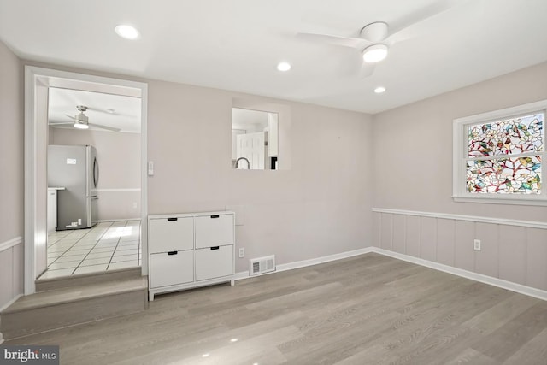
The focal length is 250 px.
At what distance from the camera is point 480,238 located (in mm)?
3055

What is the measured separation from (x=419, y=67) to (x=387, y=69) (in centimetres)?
31

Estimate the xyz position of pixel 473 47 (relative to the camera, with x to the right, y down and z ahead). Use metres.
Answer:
(1.76, -1.19, 2.24)

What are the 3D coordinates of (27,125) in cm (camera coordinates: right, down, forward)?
(-230, -53, 238)

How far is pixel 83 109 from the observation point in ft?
15.4

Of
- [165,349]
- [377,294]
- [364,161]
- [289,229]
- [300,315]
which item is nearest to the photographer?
[165,349]

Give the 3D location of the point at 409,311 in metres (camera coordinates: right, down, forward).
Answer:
(1.28, 1.21, 2.39)

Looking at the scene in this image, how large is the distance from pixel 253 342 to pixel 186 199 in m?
1.72

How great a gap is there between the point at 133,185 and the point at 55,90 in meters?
3.26

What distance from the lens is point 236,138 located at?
18.4ft

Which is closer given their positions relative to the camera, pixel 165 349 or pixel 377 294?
pixel 165 349

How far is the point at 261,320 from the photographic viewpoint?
2.25m

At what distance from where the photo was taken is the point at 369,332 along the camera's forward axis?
206cm

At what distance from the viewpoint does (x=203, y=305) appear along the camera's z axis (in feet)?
8.32

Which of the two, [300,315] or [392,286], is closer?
[300,315]

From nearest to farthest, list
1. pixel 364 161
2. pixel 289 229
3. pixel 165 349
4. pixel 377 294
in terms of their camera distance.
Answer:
pixel 165 349 < pixel 377 294 < pixel 289 229 < pixel 364 161

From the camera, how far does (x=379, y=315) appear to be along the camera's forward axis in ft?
7.61

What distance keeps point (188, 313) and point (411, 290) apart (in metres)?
2.39

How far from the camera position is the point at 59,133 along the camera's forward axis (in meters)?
6.11

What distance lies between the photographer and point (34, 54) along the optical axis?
230 centimetres

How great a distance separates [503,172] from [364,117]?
2062 mm

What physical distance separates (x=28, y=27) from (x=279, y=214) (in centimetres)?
301

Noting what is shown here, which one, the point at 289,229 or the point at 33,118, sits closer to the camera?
the point at 33,118
